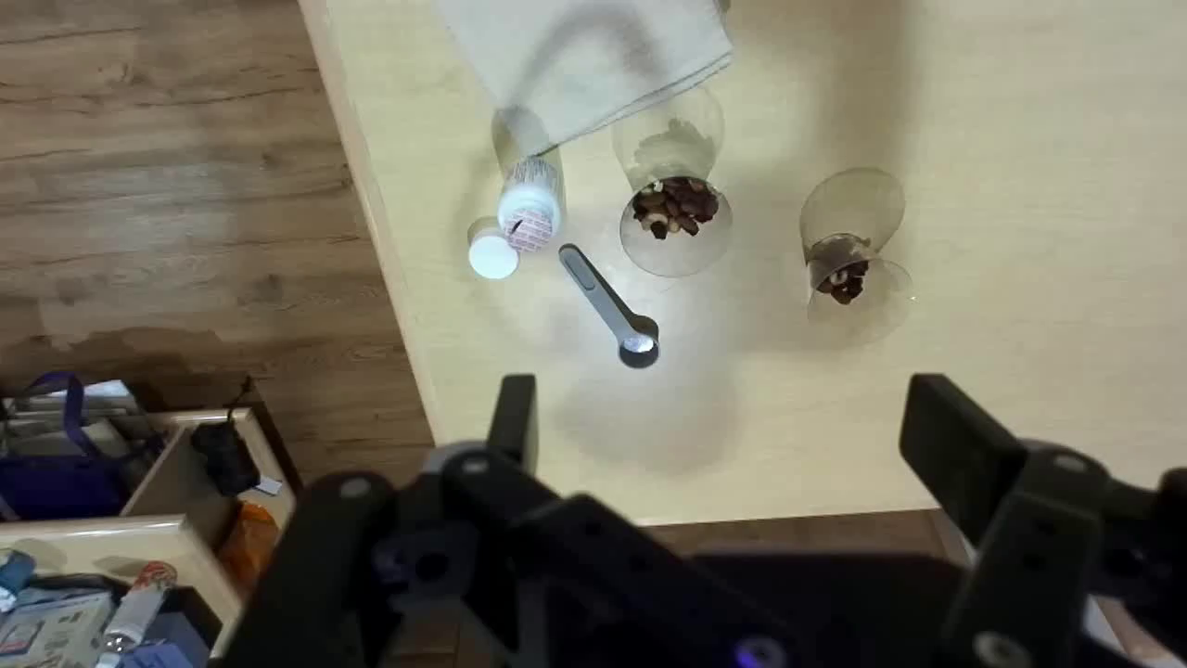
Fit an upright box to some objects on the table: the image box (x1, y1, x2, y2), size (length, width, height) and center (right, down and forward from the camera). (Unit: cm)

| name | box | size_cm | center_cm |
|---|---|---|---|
| white pill bottle | [496, 156, 564, 251] | [4.5, 4.4, 8.7] | [-4.8, -10.9, 53.5] |
| clear glass cup | [800, 168, 914, 344] | [17.7, 9.5, 2.2] | [24.1, -6.0, 61.5] |
| gray measuring spoon | [558, 244, 659, 368] | [14.3, 4.0, 1.8] | [2.0, -2.7, 63.9] |

